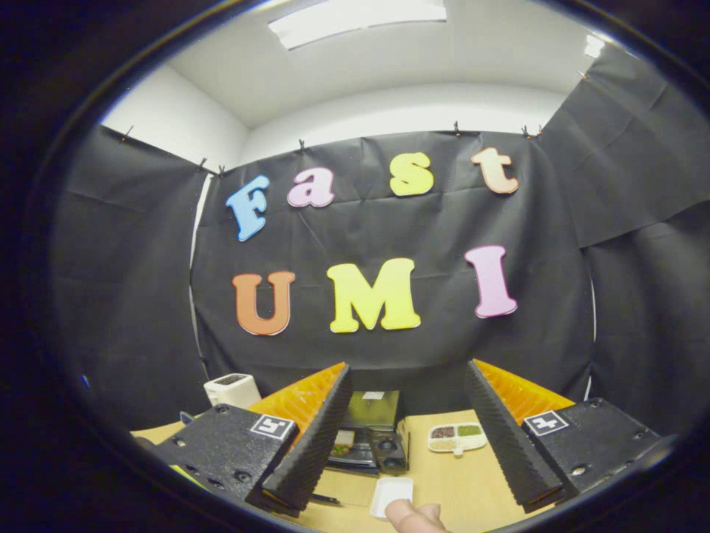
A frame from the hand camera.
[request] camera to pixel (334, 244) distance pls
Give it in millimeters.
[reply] Approx. 985 mm.
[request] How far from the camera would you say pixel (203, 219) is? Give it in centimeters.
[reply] Approx. 103.1 cm.
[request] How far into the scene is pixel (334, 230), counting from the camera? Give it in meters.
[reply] Approx. 0.998 m.
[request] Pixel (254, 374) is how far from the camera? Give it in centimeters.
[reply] Approx. 91.2 cm.
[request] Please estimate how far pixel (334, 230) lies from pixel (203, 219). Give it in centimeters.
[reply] Approx. 71.5 cm.
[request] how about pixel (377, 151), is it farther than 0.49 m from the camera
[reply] Yep.
